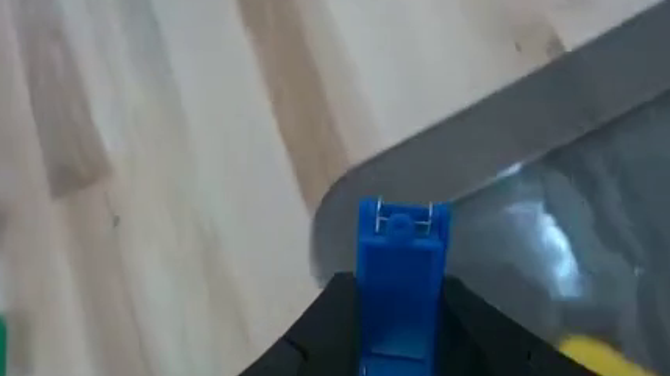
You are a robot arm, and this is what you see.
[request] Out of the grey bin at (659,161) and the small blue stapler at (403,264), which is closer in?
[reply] The small blue stapler
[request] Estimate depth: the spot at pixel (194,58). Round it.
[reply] 11 in
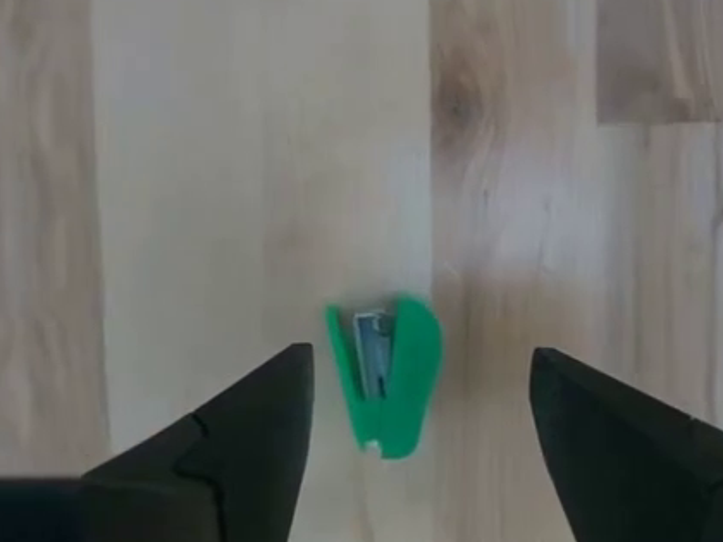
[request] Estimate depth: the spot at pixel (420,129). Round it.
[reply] 6 in
